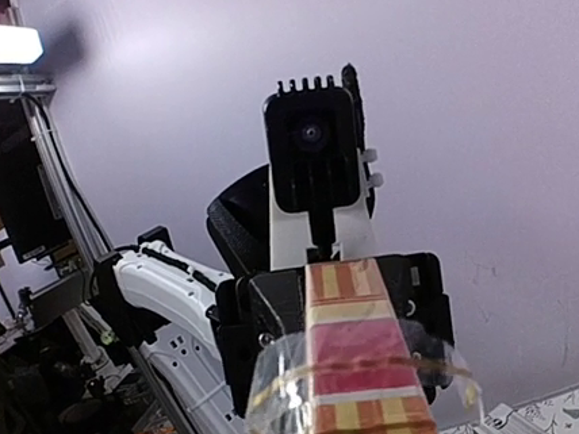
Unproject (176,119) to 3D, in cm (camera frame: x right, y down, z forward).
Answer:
(-17.1, -14.6, 67.4)

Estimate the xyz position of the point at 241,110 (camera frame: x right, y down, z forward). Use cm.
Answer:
(-7.0, -15.2, 64.7)

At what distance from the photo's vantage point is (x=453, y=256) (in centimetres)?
62.1

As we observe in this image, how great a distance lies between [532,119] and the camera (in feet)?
1.807

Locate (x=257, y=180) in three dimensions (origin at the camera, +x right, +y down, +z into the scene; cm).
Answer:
(-1.9, -2.2, 27.4)

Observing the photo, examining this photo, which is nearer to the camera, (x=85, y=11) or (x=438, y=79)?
(x=438, y=79)

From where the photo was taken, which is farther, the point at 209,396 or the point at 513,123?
the point at 513,123

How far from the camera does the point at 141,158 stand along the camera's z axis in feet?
2.310

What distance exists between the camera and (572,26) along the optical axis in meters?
0.503

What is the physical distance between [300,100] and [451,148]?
46.3 centimetres

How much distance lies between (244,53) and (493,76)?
34.2cm

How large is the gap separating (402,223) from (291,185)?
465 millimetres

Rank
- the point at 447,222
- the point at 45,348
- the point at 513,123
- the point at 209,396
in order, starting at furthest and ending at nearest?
1. the point at 45,348
2. the point at 447,222
3. the point at 513,123
4. the point at 209,396

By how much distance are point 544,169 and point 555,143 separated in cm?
3.9

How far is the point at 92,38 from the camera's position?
0.677m

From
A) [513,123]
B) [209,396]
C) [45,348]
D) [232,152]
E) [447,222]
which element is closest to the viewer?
[209,396]

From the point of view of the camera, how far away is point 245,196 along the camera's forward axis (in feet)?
0.894

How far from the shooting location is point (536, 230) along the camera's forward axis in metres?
0.582

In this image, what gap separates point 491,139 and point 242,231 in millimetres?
435

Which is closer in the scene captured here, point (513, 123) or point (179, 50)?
point (513, 123)

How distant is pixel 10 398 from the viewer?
2263 mm

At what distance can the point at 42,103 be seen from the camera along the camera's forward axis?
0.718 meters

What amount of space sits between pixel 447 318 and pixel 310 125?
10.9cm
